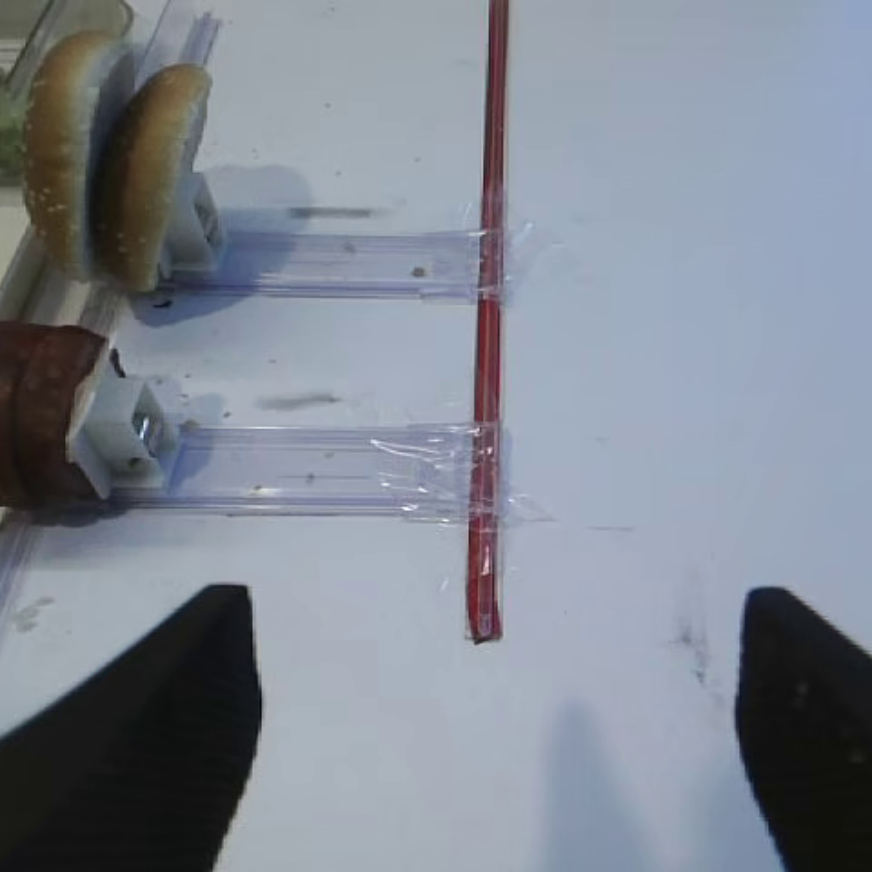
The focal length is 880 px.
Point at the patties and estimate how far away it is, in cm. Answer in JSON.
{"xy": [15, 409], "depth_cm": 28.4}
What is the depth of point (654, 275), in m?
0.400
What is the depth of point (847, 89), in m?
0.484
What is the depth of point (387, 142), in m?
0.454
